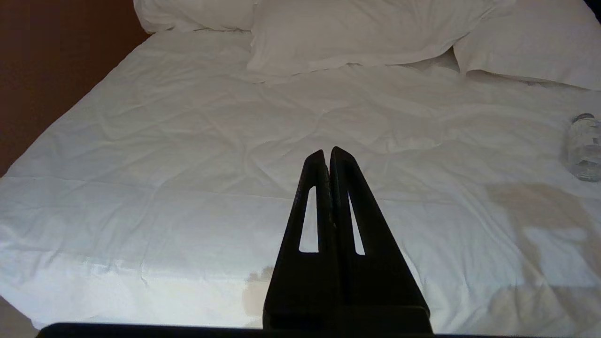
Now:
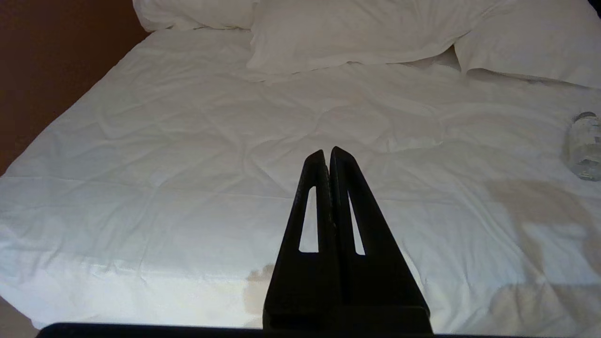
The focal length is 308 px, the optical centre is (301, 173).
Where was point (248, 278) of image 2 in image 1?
[247, 279]
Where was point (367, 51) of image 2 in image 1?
[367, 52]
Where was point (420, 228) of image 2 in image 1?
[419, 229]
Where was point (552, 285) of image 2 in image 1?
[551, 286]
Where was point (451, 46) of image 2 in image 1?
[451, 47]
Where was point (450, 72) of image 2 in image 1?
[449, 74]
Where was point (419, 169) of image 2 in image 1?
[418, 170]
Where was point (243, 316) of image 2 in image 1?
[243, 317]
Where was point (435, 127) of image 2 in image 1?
[434, 129]
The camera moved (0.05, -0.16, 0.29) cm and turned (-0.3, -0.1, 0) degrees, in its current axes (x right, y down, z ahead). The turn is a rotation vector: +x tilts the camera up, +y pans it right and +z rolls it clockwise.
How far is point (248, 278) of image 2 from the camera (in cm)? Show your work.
In image 1: (247, 279)
Lens distortion: small
With the camera's turn undone = (247, 279) rotated by (0.3, 0.1, 0) degrees = (248, 277)
Disparity in y = 277 - 278 = -1 px, too small to triangulate
Depth ~ 46.8 cm
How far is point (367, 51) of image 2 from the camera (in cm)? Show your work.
In image 1: (367, 52)
Lens distortion: small
With the camera's turn undone = (367, 52) rotated by (0.3, 0.1, 0) degrees = (368, 50)
Disparity in x = 368 - 367 = 1 px, too small to triangulate
Depth ~ 90.3 cm
